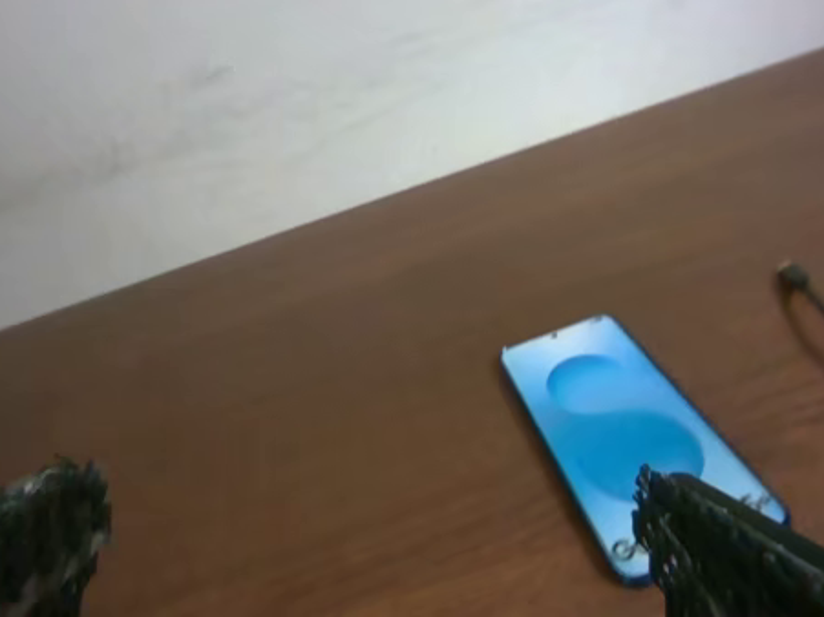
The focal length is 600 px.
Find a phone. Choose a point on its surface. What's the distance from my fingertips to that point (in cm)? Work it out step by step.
Where the fingertips would meet: pixel (376, 499), depth ~ 9.5 cm
Phone: pixel (620, 422), depth ~ 30.2 cm
Forward = object depth - fingertip depth = 30.2 - 9.5 = 20.7 cm
Right of the fingertips ~ 12.2 cm
Down from the fingertips ~ 3.4 cm
Straight-line distance = sqrt(forward**2 + right**2 + down**2) = sqrt(20.7**2 + 12.2**2 + 3.4**2) = 24.3 cm
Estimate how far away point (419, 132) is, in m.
0.60
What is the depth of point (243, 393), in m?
0.42
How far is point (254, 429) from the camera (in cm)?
38.6
